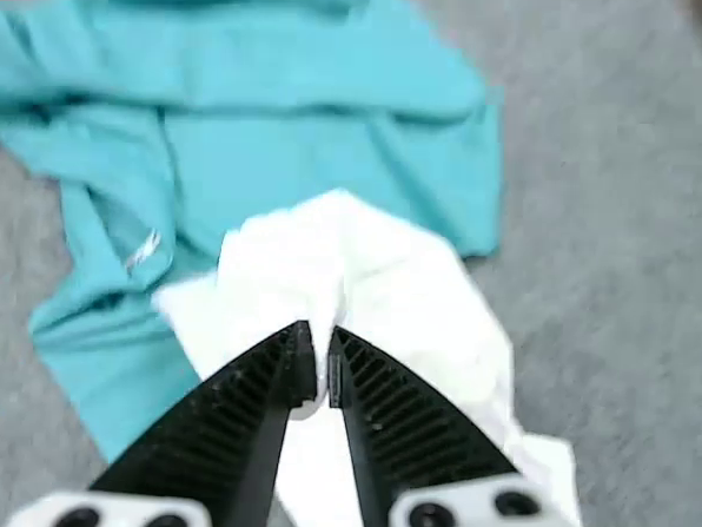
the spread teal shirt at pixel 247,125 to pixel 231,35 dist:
49 millimeters.
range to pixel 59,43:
265 millimeters.
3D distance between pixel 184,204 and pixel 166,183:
14 millimeters.
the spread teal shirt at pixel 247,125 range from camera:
283 millimeters.
